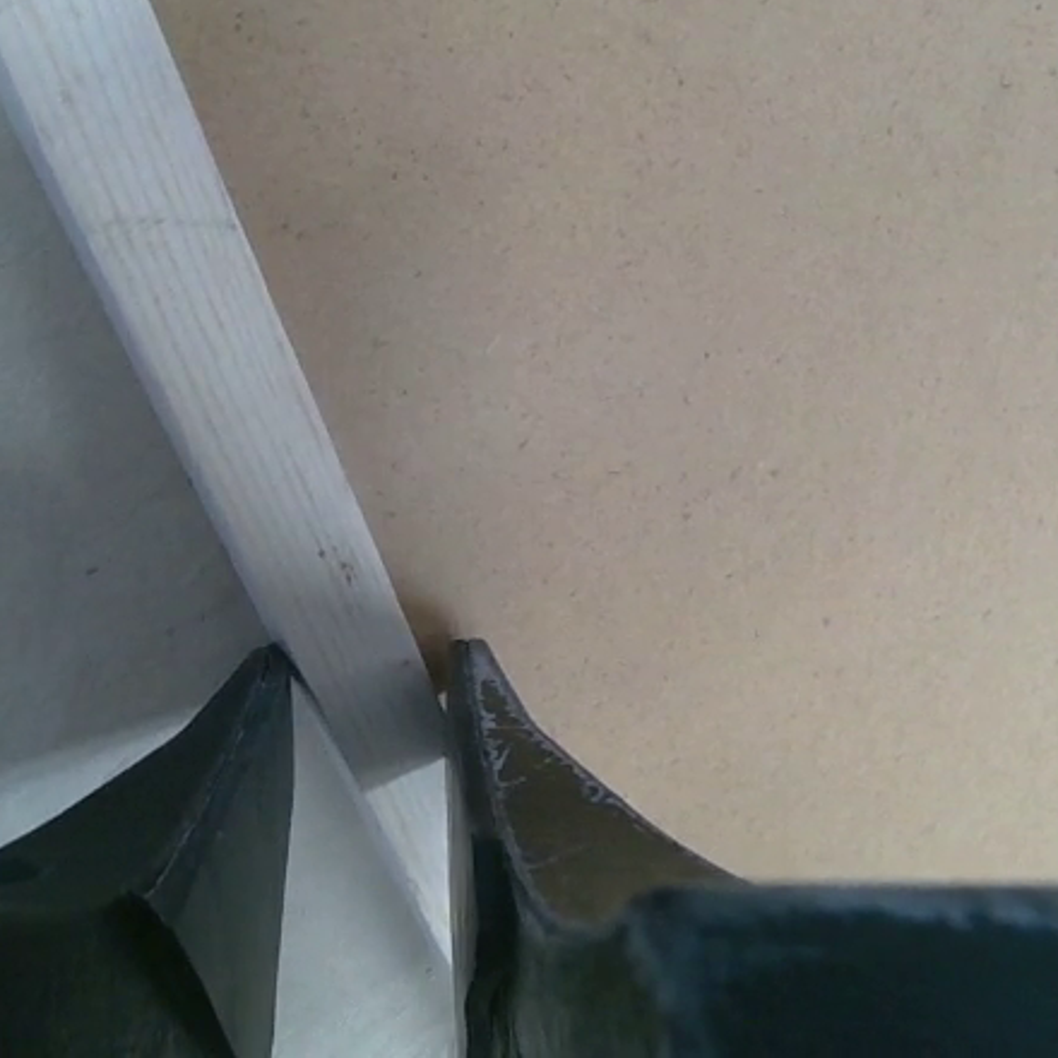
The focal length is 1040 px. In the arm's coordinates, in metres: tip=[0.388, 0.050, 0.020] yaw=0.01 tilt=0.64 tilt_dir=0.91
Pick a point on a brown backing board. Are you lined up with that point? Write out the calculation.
Brown backing board: pixel (845, 241)
Where the gripper would land if lowered vertically: (377, 665)
Gap right in the picture ≈ 0.085 m
Gap up in the picture ≈ 0.055 m
Picture right, in the arm's axes = (cos(yaw), sin(yaw)) = (cos(0.01), sin(0.01)) = (1.000, 0.010)
Picture up, in the arm's axes = (-sin(yaw), cos(yaw)) = (-0.010, 1.000)
Move = gap right × picture right + gap up × picture up = 0.085 × (1.000, 0.010) + 0.055 × (-0.010, 1.000) = (0.084, 0.056) m
Target = tip + move = (0.388, 0.050) + (0.084, 0.056) = (0.472, 0.106) m
Distance to move = √(0.084² + 0.056²) = 0.101 m
Lined up (within 0.02 m)? 0.101 ≥ 0.02, so no
